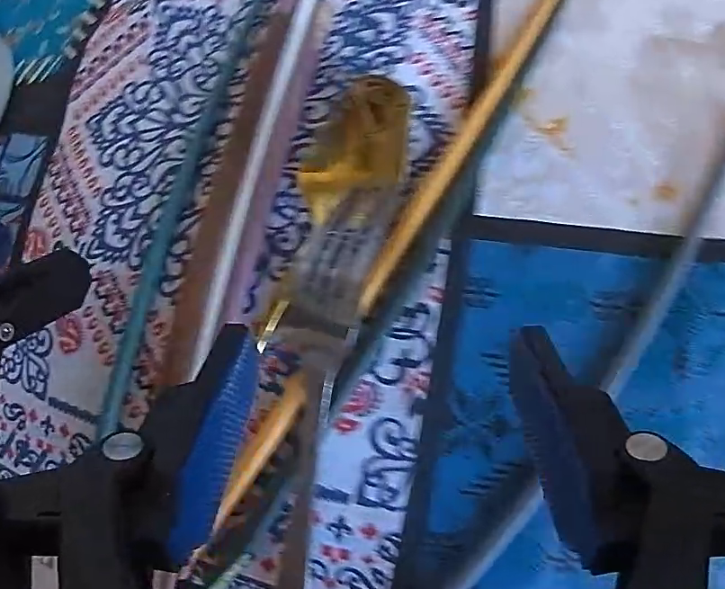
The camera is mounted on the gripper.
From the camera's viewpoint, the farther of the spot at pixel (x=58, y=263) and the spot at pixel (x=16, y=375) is the spot at pixel (x=16, y=375).
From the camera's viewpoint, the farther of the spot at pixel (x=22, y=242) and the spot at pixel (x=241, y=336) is the spot at pixel (x=22, y=242).
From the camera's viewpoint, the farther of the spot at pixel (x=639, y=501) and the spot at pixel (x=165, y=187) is the spot at pixel (x=165, y=187).
